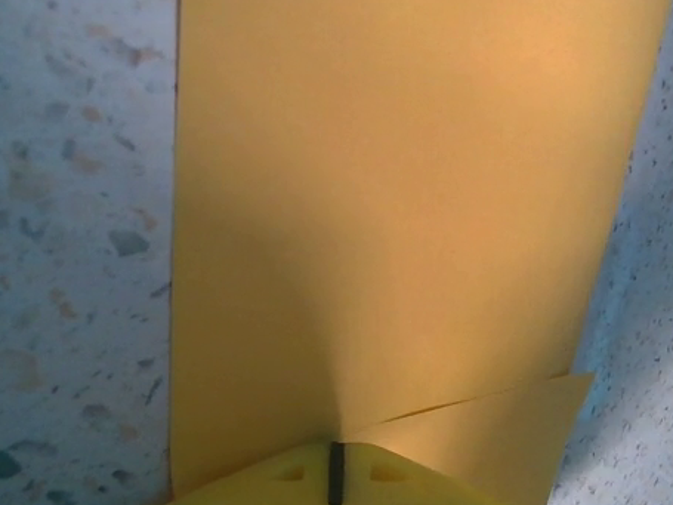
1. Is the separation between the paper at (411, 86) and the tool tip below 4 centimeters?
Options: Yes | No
No
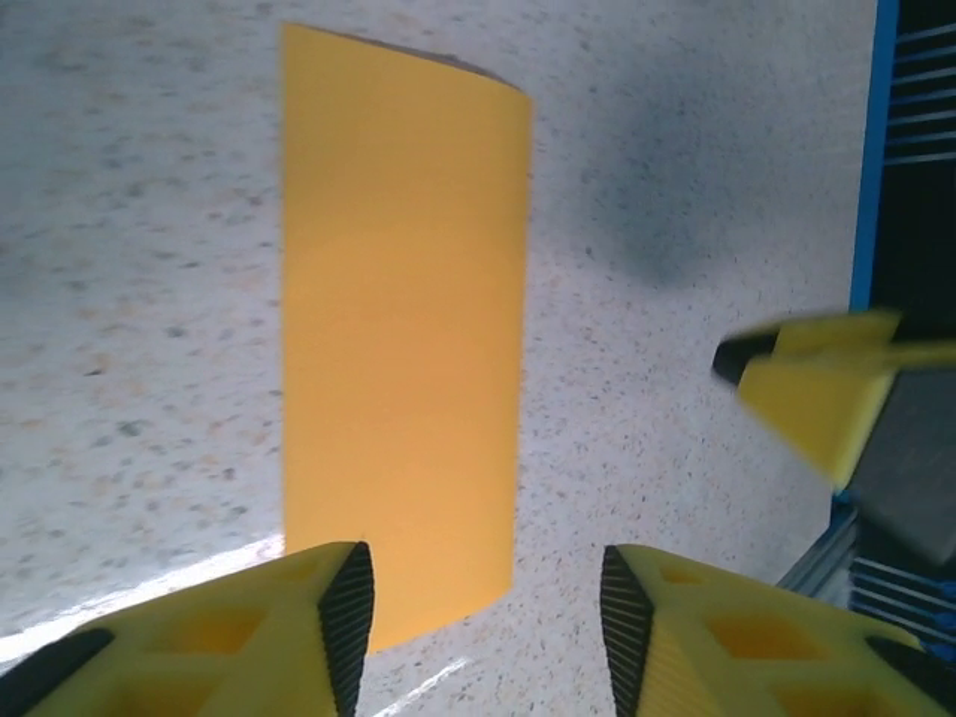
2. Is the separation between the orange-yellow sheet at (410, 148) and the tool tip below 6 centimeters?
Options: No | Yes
No
